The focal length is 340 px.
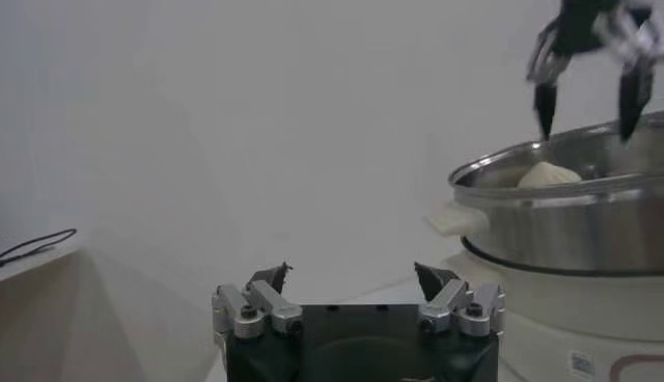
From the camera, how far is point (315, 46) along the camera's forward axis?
600mm

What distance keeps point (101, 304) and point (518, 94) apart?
2.961 ft

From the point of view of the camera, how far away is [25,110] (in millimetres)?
605

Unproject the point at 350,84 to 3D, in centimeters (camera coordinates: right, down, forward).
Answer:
(3.0, -19.4, 61.4)

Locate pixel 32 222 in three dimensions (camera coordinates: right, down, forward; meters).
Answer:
(-0.572, 0.057, 0.641)

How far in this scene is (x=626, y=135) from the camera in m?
0.404

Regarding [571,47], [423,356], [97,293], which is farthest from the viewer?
[97,293]

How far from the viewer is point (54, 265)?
65.9 centimetres

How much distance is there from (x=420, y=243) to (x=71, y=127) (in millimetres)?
685

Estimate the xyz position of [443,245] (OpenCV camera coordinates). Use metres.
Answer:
(0.217, 0.104, 0.672)

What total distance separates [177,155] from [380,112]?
38.0 cm

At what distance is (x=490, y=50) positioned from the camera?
608mm

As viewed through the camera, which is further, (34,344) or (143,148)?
(34,344)

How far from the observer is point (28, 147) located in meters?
0.616

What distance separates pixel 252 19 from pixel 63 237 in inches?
21.24

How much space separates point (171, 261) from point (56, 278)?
9.13 inches

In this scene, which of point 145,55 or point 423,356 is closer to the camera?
point 423,356

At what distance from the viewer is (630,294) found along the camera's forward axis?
0.810 ft

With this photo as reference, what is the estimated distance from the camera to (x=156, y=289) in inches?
26.48

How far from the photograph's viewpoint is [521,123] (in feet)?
2.077

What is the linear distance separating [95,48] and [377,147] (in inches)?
20.70

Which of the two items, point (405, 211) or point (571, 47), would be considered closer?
point (571, 47)

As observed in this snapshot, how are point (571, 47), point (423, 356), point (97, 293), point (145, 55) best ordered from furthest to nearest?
point (97, 293) → point (145, 55) → point (571, 47) → point (423, 356)
